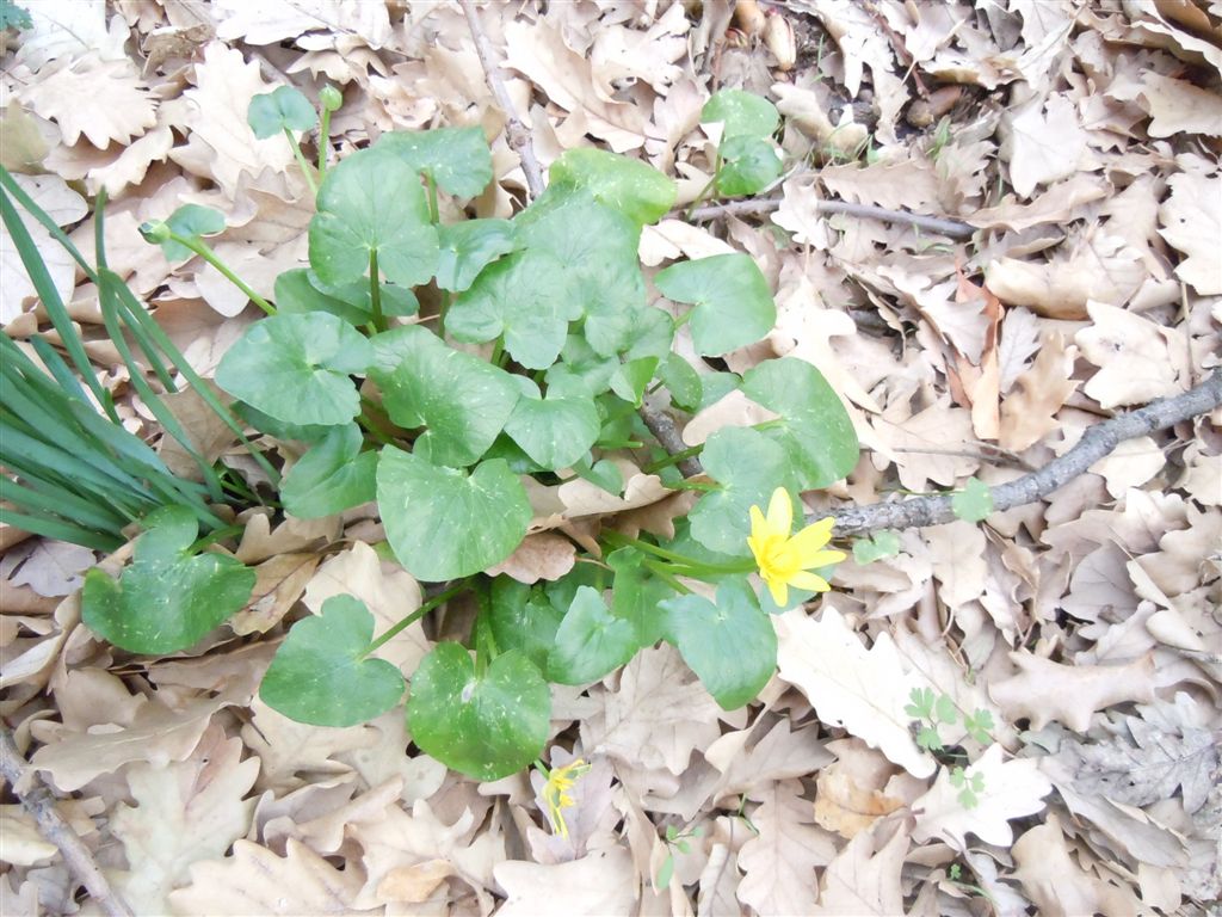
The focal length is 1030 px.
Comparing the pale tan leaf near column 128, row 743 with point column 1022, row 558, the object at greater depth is point column 1022, row 558.
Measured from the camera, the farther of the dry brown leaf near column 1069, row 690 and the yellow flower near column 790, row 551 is the dry brown leaf.
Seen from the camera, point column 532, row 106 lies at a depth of 42 cm.
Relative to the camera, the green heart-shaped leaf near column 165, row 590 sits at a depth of 30 cm.
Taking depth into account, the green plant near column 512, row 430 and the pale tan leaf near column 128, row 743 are 15 cm apart.
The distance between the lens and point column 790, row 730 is 36 cm.
